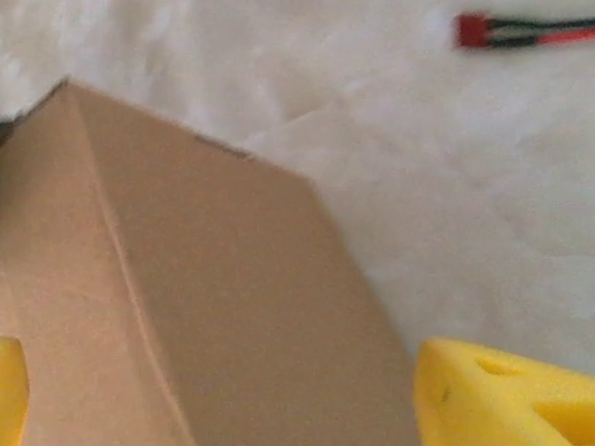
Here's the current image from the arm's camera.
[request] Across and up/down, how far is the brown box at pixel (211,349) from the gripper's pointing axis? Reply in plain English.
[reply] It's 0.002m left and 0.025m down.
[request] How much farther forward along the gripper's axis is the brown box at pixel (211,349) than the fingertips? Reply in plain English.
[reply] Close to 0.029m.
